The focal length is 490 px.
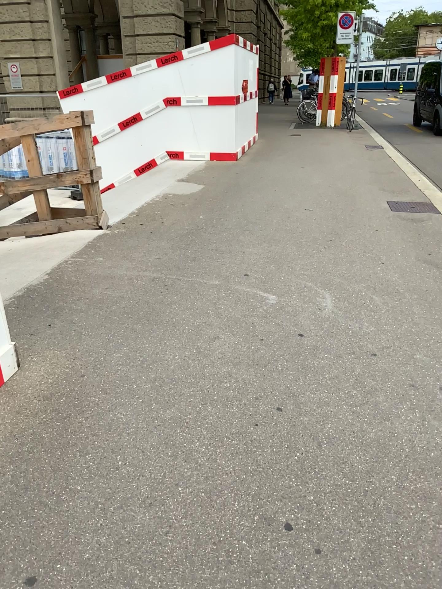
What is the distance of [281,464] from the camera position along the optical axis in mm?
1912

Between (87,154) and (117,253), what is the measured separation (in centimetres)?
120

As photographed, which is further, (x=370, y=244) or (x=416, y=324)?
(x=370, y=244)

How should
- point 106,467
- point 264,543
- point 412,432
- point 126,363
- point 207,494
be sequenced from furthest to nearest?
1. point 126,363
2. point 412,432
3. point 106,467
4. point 207,494
5. point 264,543

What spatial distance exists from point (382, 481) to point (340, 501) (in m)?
0.20

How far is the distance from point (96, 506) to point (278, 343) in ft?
4.56

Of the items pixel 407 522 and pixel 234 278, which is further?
pixel 234 278

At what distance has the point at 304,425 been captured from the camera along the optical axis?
6.99 feet

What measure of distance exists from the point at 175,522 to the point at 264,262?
2.59 metres

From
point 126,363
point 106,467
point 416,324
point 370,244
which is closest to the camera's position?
point 106,467

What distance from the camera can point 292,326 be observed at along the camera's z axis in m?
2.96

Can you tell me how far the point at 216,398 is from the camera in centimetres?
232

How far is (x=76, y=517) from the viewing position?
1.68m

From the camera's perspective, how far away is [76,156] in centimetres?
466

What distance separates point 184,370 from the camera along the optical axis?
2535mm

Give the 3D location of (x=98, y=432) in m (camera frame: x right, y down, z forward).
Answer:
(-0.52, 0.60, 2.08)

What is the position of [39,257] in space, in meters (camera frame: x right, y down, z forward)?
(-1.52, -0.29, 4.05)

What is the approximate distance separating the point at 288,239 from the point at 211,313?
5.51 feet

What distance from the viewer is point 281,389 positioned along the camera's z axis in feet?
7.82

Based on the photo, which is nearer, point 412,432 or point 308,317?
point 412,432

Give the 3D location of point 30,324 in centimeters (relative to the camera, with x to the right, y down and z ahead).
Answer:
(-117, 19, 298)

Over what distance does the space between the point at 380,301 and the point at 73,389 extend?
2.06 m

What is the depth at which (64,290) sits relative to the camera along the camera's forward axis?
3453mm
